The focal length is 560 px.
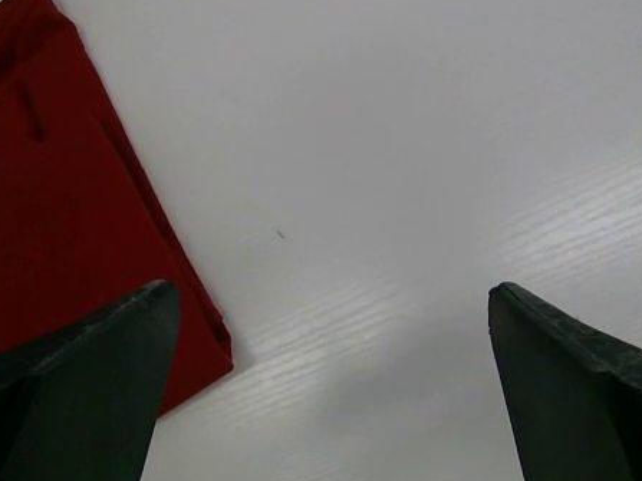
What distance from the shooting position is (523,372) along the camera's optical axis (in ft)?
0.39

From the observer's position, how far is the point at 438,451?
1.023 feet

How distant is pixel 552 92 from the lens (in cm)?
34.2

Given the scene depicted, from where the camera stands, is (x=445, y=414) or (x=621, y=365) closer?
(x=621, y=365)

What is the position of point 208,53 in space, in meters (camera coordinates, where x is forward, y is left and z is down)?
(0.377, 0.074, -0.125)

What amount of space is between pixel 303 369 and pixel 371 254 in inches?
3.08

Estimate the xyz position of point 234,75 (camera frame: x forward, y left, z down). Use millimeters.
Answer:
(372, 56, -109)

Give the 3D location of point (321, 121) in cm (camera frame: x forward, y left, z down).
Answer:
(35.8, 0.0, -7.6)

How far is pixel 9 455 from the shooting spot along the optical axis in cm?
8.2

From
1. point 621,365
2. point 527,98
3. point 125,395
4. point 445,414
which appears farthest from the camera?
point 527,98

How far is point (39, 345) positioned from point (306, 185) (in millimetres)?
256

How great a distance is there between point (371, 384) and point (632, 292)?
16.0cm

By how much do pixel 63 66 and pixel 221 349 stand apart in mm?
218

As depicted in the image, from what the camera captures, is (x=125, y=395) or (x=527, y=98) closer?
(x=125, y=395)

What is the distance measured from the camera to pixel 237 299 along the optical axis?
0.34 m

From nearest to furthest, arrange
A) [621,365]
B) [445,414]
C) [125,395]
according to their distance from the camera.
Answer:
[621,365] < [125,395] < [445,414]

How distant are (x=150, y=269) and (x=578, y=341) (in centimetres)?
27.1

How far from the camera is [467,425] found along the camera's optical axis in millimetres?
312

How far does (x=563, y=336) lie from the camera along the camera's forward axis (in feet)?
0.33

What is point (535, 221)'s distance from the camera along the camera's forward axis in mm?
328

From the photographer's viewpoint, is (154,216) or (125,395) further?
(154,216)

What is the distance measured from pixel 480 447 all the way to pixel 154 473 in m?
0.19

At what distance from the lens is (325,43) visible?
1.206 feet
